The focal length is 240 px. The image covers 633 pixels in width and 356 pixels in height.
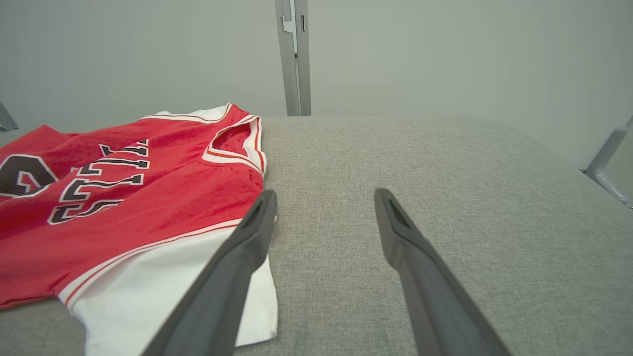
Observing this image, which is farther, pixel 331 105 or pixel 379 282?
pixel 331 105

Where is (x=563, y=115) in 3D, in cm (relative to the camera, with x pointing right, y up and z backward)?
(75.0, 18.2, -70.0)

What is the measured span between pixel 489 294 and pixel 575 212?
16.3cm

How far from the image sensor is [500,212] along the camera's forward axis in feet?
0.766

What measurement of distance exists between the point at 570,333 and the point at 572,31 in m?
0.794

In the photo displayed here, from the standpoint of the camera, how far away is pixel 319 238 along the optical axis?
20.8 centimetres

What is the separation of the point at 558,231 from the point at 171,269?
337 millimetres

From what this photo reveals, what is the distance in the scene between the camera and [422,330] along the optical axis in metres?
0.062

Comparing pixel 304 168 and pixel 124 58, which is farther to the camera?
pixel 124 58

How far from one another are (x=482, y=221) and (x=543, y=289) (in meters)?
0.067

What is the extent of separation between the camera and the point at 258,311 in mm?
160

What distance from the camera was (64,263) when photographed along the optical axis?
0.174 meters

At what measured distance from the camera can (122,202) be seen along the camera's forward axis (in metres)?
0.220

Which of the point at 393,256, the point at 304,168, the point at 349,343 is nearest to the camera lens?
the point at 393,256

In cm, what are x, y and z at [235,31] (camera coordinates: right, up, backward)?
(-20.5, 37.3, -61.6)

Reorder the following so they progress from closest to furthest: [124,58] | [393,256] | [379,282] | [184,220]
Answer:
[393,256], [379,282], [184,220], [124,58]

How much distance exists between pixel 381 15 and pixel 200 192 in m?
0.613

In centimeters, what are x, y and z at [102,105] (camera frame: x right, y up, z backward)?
(-67.4, 22.3, -74.3)

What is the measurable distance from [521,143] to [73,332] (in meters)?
0.546

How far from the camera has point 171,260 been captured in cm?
18.0

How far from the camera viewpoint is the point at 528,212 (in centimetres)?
23.5

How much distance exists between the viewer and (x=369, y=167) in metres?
0.289

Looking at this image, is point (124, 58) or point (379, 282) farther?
point (124, 58)
